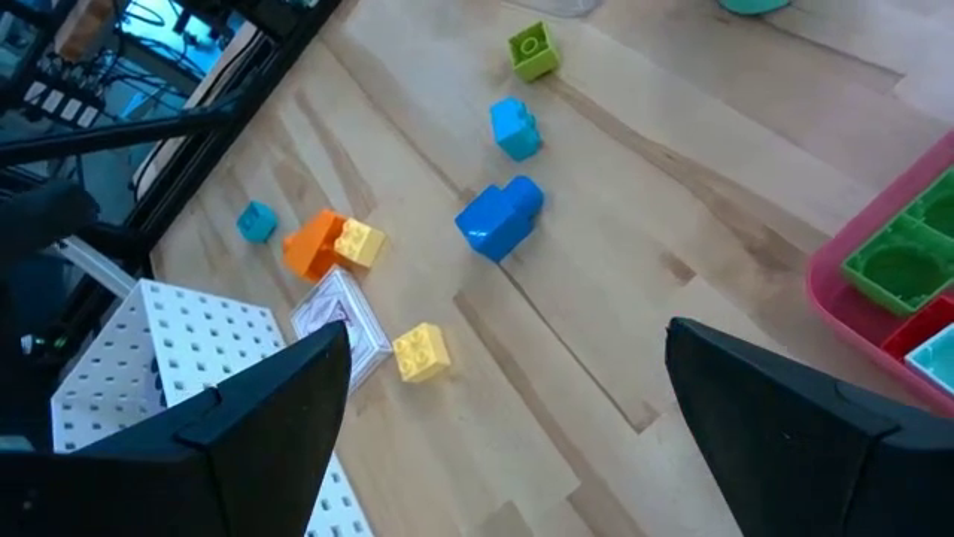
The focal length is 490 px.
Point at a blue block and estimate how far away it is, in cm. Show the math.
Location: (517, 140)
Endpoints: (505, 99), (523, 158)
Size in the image = √((523 − 505)² + (158 − 99)²) = 62 px
Physical size ≈ 4.3 cm
Depth = focal length × physical size ÷ size in the image = 490 × 4.3 ÷ 62 = 34.0 cm
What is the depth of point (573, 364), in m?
0.302
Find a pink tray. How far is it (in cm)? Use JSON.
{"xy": [862, 322], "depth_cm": 23.1}
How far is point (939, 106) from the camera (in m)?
0.239
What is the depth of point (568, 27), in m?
0.379
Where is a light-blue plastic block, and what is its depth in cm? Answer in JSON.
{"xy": [929, 358], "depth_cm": 17.2}
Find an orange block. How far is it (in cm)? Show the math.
Location: (309, 260)
Endpoints: (289, 267), (342, 230)
Size in the image = √((342 − 289)² + (267 − 230)²) = 65 px
Physical size ≈ 5.8 cm
Depth = focal length × physical size ÷ size in the image = 490 × 5.8 ÷ 65 = 43.7 cm
